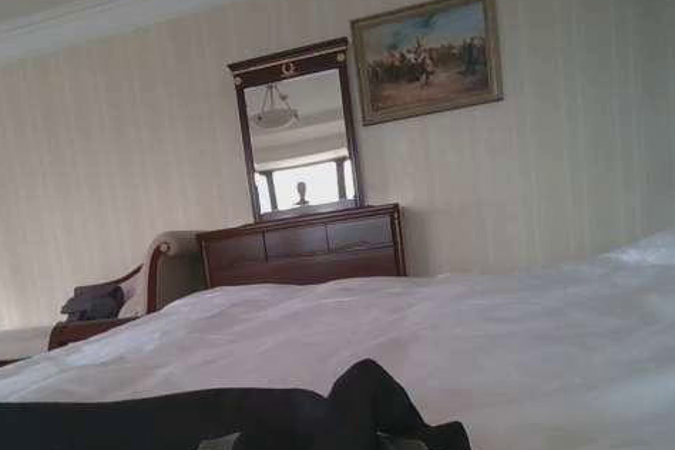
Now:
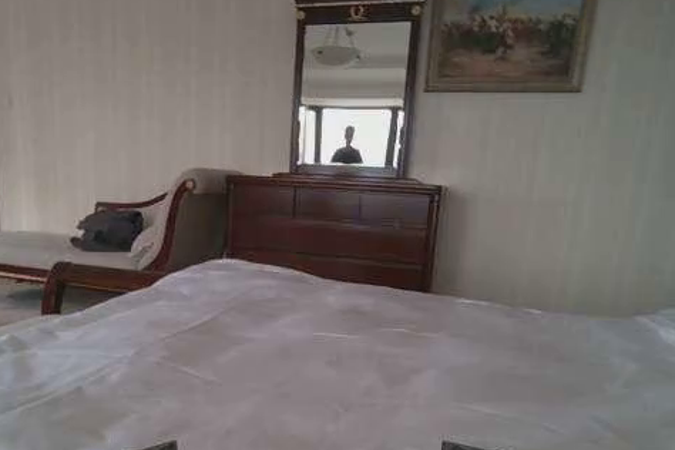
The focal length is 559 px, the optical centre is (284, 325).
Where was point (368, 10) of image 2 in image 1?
[297, 65]
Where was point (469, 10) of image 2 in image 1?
[387, 49]
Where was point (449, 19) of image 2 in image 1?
[371, 59]
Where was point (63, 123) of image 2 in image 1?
[31, 222]
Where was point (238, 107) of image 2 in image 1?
[195, 174]
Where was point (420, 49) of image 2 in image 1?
[352, 89]
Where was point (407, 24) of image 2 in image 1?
[335, 72]
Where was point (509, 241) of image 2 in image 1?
[472, 245]
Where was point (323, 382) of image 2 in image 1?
[336, 321]
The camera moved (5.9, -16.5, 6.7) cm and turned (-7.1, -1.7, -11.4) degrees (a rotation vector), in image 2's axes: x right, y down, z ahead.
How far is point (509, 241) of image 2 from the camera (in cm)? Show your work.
Match in image 1: (472, 245)
Lens distortion: small
With the camera's turn undone = (472, 245) rotated by (7.1, 1.7, 11.4) degrees = (514, 214)
Parallax in y = 214 - 241 = -27 px
Pixels from centre = 214 - 325 = -111 px
Depth = (focal length * move down - pixels from centre * move ahead) / parallax = (559 * (-16.5) - (-111) * 6.7) / (-27) = (-9223.5 - (-743.7)) / (-27) = -8479.8 / (-27) = 314.1 cm
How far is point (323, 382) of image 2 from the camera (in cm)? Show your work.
Match in image 1: (336, 321)
Lens distortion: small
With the camera's turn undone = (336, 321) rotated by (7.1, 1.7, 11.4) degrees = (360, 264)
Parallax in y = 264 - 382 = -118 px
Pixels from centre = 264 - 325 = -61 px
Depth = (focal length * move down - pixels from centre * move ahead) / parallax = (559 * (-16.5) - (-61) * 6.7) / (-118) = (-9223.5 - (-408.7)) / (-118) = -8814.8 / (-118) = 74.7 cm
